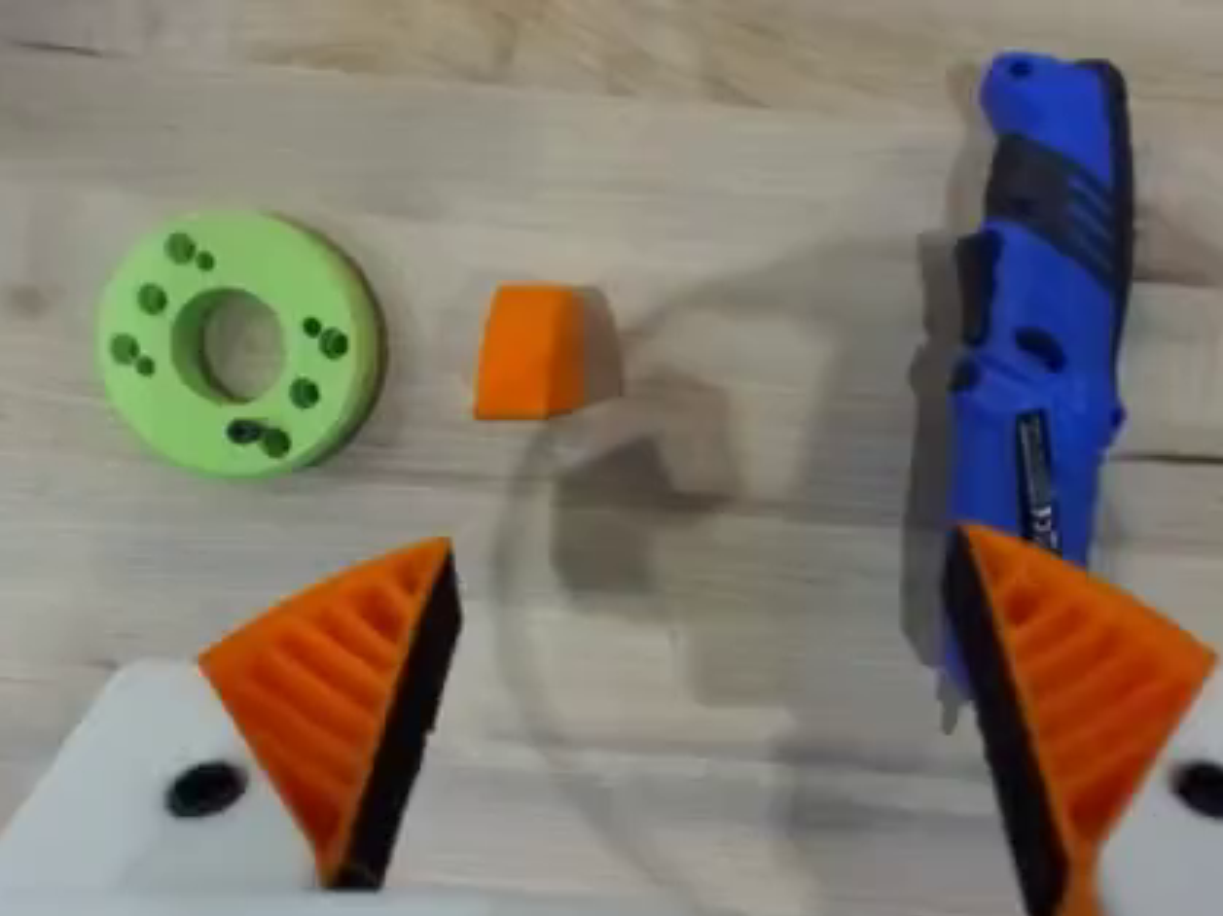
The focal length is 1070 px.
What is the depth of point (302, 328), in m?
0.347
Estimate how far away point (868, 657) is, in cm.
37.8
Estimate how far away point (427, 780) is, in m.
0.386
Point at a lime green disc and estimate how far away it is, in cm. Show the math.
Position in the image: (220, 252)
Edge pixels: (100, 345), (380, 345)
Size in the image = 380 - 100 = 280 px
Real size ≈ 9.1 cm
Distance from the camera = focal length * real size / size in the image = 1070 * 9.1 / 280 = 34.8 cm
